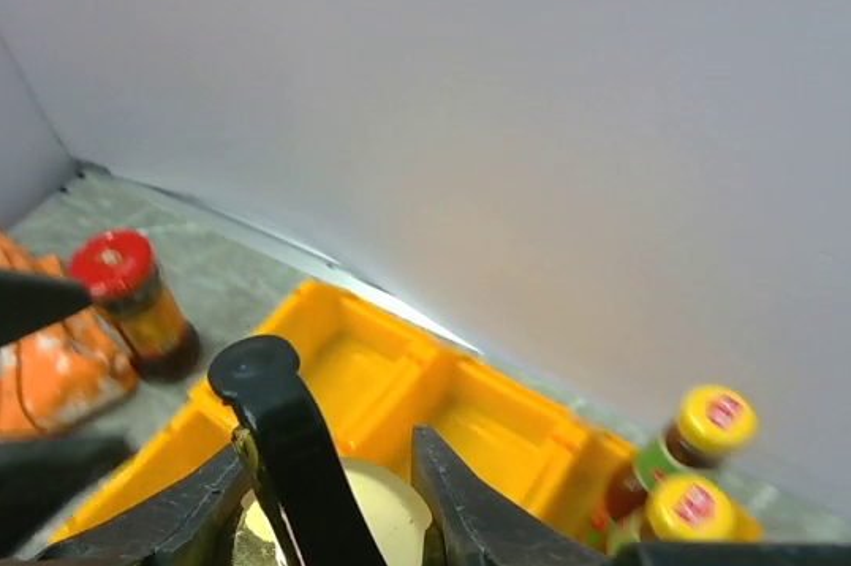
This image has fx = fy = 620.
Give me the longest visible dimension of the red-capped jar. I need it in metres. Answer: 0.142
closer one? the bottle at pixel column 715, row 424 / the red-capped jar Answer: bottle
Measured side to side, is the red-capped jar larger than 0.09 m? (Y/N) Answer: N
